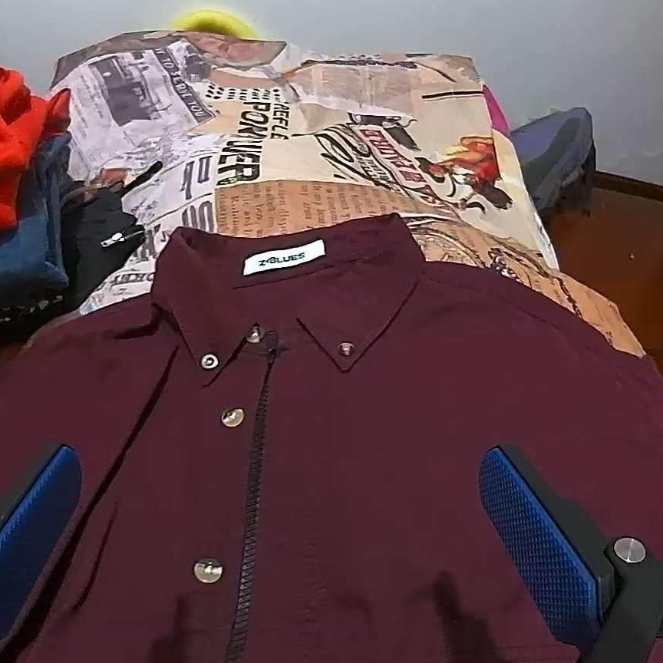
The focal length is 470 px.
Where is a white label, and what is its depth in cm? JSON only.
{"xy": [288, 256], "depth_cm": 35.3}
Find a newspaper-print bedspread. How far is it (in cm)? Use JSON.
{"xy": [199, 100], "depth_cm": 66.3}
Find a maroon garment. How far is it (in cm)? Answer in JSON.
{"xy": [369, 651], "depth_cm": 14.8}
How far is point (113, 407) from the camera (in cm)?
27.3
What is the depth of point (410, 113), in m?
0.684
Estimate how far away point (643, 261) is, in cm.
126.5
